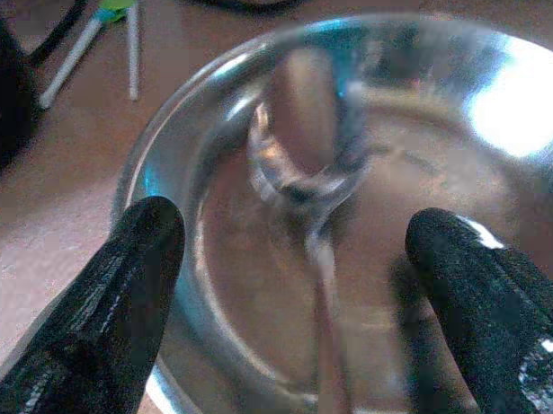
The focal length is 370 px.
[request] Please tell me the depth of the spoon located at (306, 162) as seen from the camera. Report lengths in mm. Roughly is fine.
[reply] 119
[request] How far off is point (131, 39) from whoever took this picture? Report lengths in mm. Roughly is fine.
[reply] 238
[request] Estimate the camera's range to point (367, 267). Report lengths in mm. Roughly is fine.
[reply] 129
[request] which is nearer, point (398, 137) or point (58, 28)
[reply] point (398, 137)
[request] Given point (359, 163) and point (503, 164), return the one closer to the camera.
[reply] point (359, 163)
